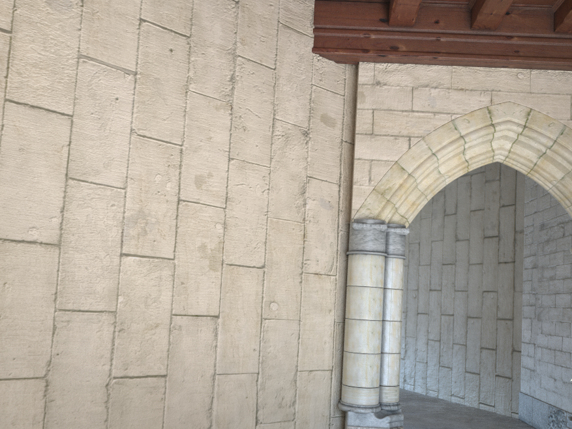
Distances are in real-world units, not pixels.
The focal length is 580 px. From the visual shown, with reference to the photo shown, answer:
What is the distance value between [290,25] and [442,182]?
1.59 meters

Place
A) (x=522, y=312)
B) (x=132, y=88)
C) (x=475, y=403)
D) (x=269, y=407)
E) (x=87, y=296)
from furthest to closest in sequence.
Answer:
1. (x=475, y=403)
2. (x=522, y=312)
3. (x=269, y=407)
4. (x=132, y=88)
5. (x=87, y=296)

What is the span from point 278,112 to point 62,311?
1.91 m

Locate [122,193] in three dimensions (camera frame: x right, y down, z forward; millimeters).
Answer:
(-900, -115, 3223)

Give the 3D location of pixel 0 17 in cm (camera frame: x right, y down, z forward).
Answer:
(-139, -96, 291)

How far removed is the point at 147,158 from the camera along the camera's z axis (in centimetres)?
333

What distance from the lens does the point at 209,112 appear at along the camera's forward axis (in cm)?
362

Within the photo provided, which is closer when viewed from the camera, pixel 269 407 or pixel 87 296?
pixel 87 296

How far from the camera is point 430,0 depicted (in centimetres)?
419

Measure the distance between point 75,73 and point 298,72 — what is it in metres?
1.57

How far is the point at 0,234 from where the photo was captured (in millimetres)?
2813

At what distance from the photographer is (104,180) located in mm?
3163

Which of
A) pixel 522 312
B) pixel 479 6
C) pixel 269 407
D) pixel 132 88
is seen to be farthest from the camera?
pixel 522 312

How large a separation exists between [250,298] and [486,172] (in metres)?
4.60

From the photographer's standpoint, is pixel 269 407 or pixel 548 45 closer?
pixel 269 407

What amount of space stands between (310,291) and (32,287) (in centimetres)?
184

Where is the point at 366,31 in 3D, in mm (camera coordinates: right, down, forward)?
(580, -1306, 4213)

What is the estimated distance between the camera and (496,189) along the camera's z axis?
7044mm

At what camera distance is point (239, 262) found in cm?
367

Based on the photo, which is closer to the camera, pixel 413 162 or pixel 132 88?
pixel 132 88

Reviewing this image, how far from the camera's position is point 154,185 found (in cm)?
334

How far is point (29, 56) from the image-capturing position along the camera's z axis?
9.78 feet

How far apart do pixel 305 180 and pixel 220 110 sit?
2.60ft
